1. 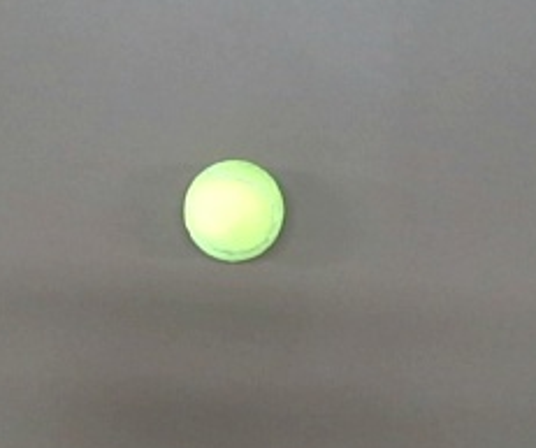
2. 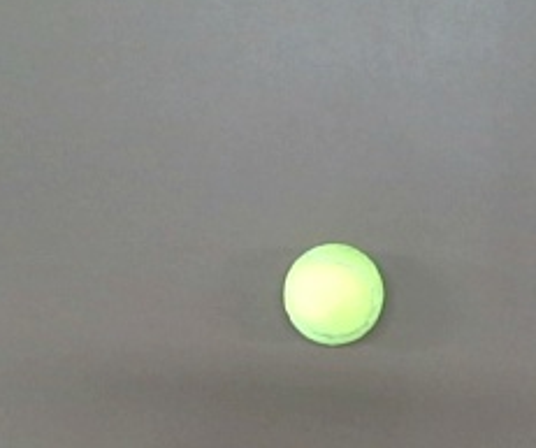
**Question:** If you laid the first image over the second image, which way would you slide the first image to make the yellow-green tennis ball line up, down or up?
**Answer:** down

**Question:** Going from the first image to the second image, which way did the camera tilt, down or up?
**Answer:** up

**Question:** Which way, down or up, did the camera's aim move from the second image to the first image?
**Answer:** down

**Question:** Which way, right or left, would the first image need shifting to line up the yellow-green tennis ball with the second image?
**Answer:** right

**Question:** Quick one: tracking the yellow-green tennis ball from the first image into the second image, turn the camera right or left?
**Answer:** right

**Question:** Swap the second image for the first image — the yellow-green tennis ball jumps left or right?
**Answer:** left

